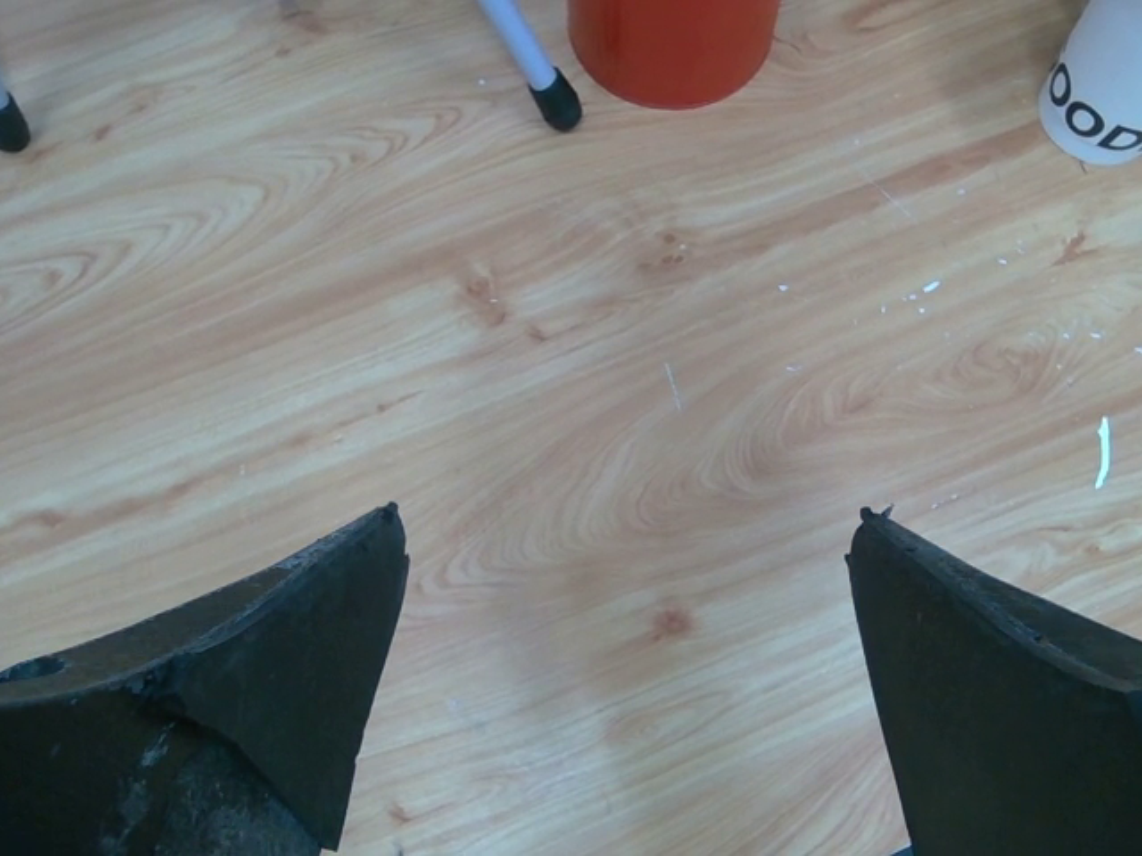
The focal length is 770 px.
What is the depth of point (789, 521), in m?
0.335
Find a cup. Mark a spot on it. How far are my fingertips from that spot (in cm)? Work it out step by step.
Where the fingertips would meet: pixel (627, 526), depth ≈ 14.9 cm
Cup: pixel (670, 52), depth ≈ 35.1 cm
Forward = object depth − fingertip depth = 35.1 − 14.9 = 20.2 cm
Right of the fingertips ≈ 1.7 cm
Down from the fingertips ≈ -19.2 cm
Straight-line distance = √(forward² + right² + down²) = √(20.2² + 1.7² + (-19.2)²) = 27.9 cm
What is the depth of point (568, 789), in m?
0.307
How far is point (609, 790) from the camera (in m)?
0.307
